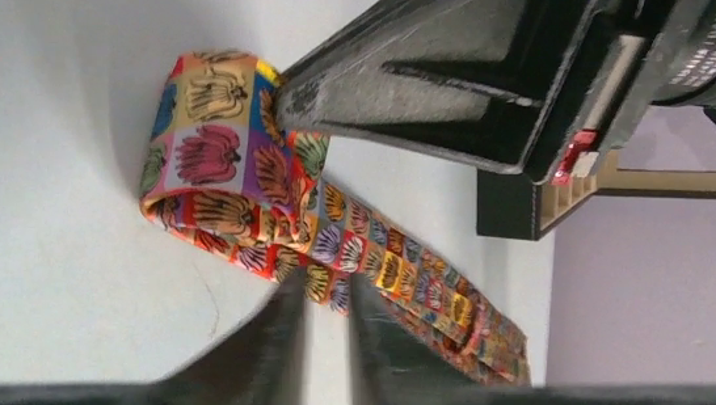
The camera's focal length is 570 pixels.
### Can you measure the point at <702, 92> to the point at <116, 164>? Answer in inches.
7.4 in

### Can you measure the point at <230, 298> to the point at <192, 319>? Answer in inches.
0.8 in

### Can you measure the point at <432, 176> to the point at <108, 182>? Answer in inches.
9.6 in

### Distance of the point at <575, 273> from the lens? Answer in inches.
29.8 in

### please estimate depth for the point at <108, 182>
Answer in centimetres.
16.5 cm

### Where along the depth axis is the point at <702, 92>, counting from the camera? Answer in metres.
0.187 m

